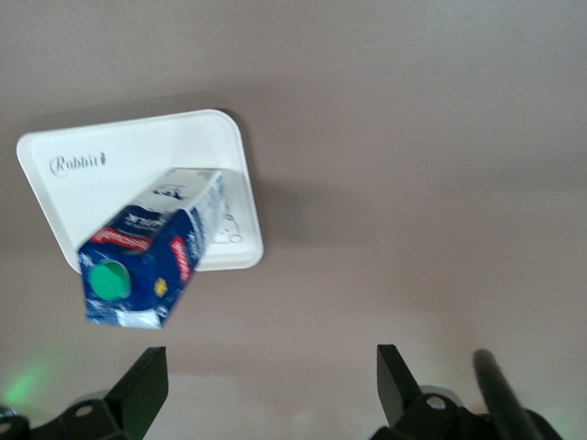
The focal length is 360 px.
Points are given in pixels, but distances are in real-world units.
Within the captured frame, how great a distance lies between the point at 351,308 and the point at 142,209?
333 millimetres

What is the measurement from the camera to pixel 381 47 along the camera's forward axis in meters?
0.378

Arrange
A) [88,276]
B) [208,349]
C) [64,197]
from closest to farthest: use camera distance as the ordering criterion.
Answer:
[88,276]
[64,197]
[208,349]

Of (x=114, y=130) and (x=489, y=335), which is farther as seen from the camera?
(x=489, y=335)

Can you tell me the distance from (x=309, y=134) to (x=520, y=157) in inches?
9.74

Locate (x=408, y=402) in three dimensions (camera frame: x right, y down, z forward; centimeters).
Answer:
(3.6, 5.8, 11.2)

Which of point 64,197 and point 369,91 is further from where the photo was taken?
point 64,197

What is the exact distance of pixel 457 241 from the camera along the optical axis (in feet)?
1.526

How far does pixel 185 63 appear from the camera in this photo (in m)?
0.407

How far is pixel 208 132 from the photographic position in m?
0.431

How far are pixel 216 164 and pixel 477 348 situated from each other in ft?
1.550

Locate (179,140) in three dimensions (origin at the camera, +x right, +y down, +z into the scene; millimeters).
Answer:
(-140, -98, 439)

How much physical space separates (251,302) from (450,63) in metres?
0.412

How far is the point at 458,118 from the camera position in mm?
399

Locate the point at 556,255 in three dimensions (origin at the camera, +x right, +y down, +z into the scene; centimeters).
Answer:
(34.3, 4.6, 45.8)

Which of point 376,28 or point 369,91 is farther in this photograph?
point 369,91

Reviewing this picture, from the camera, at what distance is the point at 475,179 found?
427mm

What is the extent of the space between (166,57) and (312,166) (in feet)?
0.687

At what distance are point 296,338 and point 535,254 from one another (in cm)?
36.1

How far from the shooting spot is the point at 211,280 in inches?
21.22

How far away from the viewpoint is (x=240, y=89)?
413 mm

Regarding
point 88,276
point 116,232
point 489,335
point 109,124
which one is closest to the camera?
point 88,276

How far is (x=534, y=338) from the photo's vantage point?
0.519m
